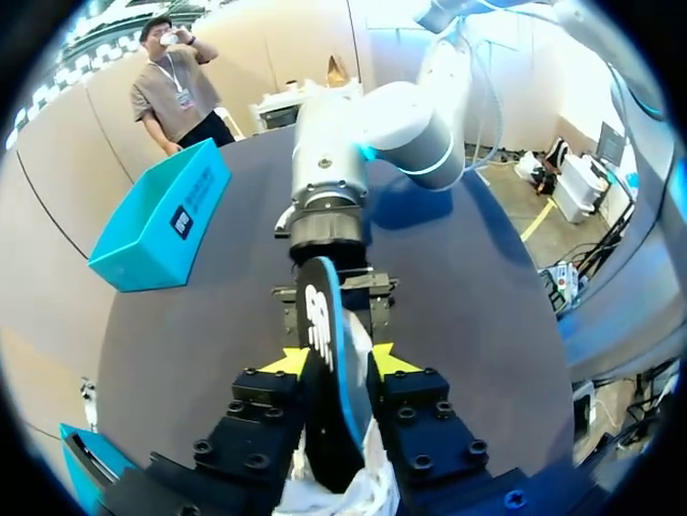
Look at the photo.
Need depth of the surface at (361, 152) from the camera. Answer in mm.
267 mm.
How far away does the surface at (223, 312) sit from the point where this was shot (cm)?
32.5 cm.
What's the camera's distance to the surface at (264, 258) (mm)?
376 mm.
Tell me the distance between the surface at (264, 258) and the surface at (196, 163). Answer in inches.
11.8 in.
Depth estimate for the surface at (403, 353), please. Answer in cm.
25.9 cm.
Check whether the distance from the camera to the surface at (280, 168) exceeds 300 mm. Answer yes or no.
Yes.
